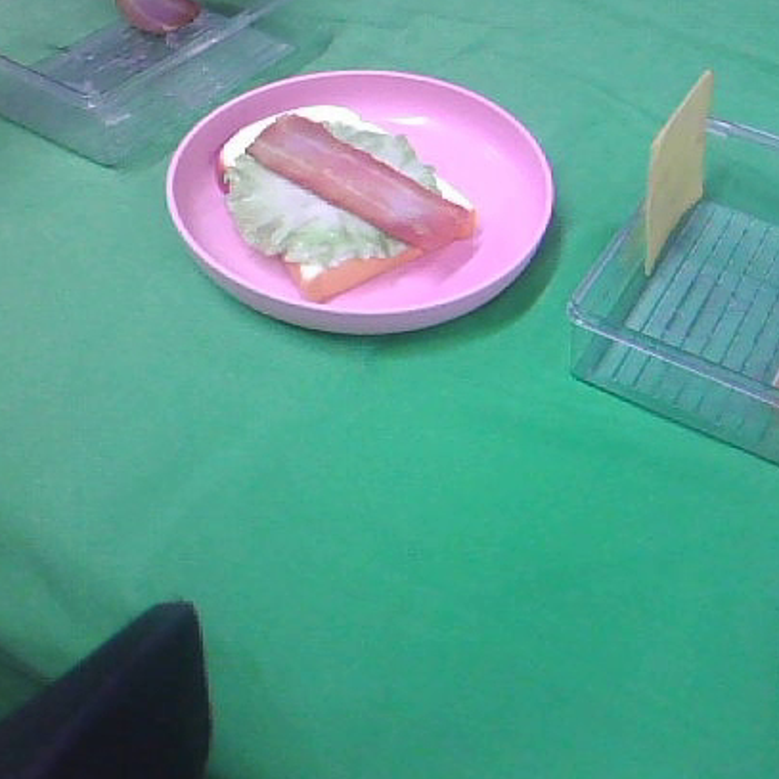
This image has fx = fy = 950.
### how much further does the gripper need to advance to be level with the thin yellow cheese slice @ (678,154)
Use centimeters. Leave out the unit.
42.5

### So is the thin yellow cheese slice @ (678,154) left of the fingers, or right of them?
right

